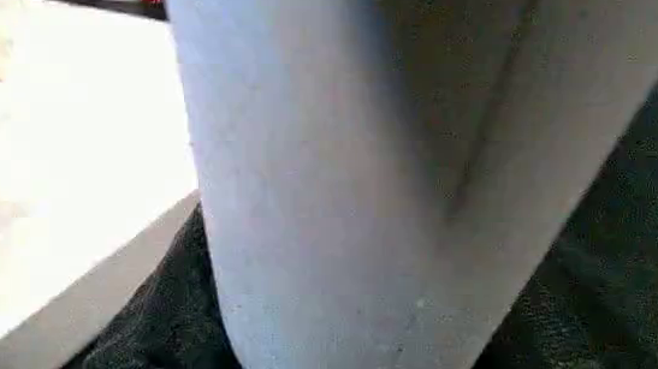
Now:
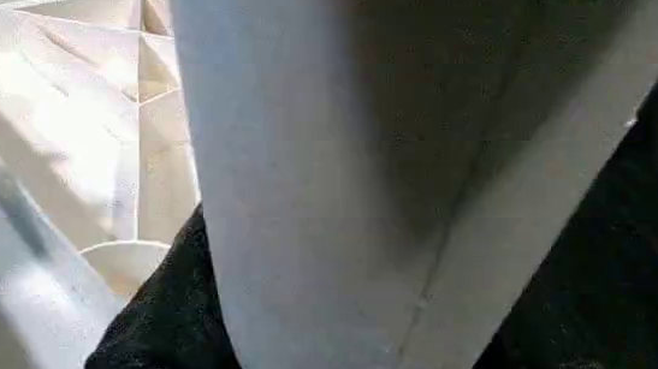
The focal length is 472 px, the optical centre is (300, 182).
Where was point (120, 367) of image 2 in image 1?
on the gripper
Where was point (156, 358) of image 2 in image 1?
on the gripper
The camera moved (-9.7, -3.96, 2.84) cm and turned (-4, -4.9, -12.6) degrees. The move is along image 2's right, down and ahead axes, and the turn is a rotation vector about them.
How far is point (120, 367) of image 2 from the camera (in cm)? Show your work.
Same point in image 1: it moves with the camera, so can't triangulate
Estimated depth ≈ 6.3 cm
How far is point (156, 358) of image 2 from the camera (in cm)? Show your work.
Same point in image 1: it moves with the camera, so can't triangulate
Estimated depth ≈ 6.4 cm
